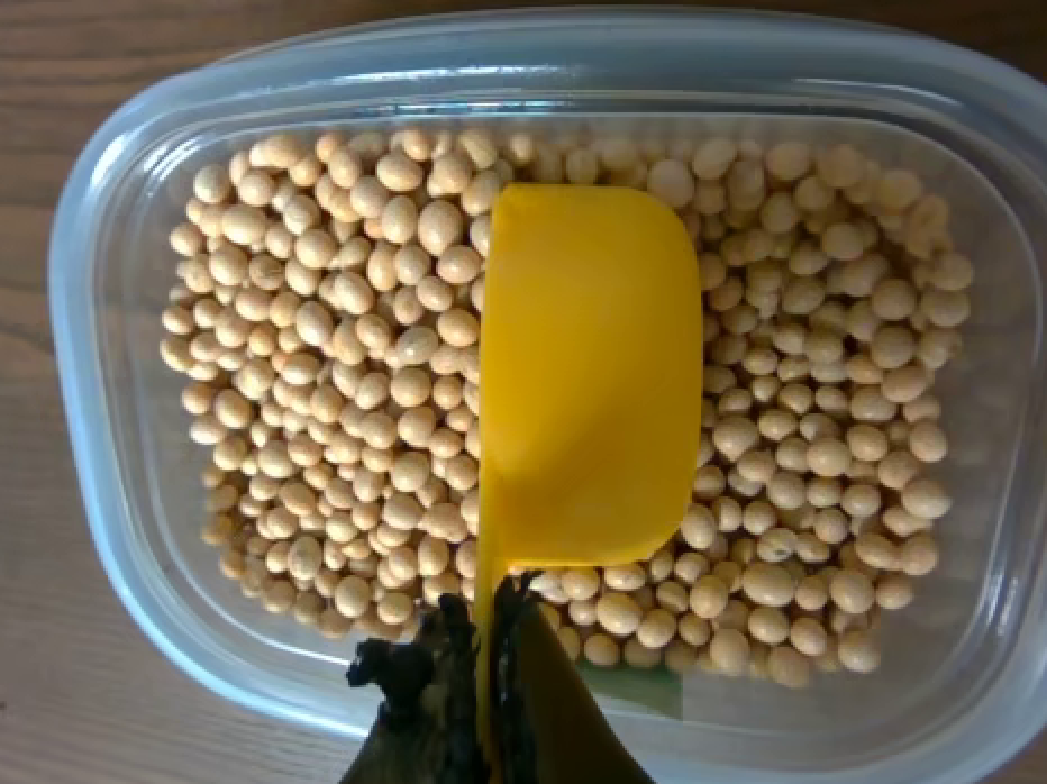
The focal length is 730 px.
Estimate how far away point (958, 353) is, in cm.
11.3
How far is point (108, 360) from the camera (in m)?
0.131
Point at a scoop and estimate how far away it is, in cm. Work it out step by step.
Pixel: (589, 425)
Opposite edges: (586, 565), (595, 188)
Size in pixels = sqrt((595 - 586)^2 + (565 - 188)^2) = 377 px
True size ≈ 5.5 cm
Distance from the camera = focal length * true size / size in pixels = 730 * 5.5 / 377 = 10.6 cm
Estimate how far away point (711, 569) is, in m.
0.133
